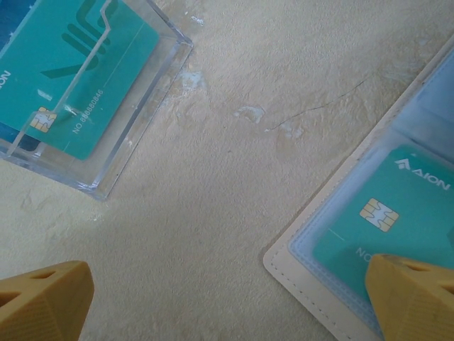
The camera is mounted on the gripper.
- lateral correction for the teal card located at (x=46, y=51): Left
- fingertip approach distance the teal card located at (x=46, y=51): 0.08 m
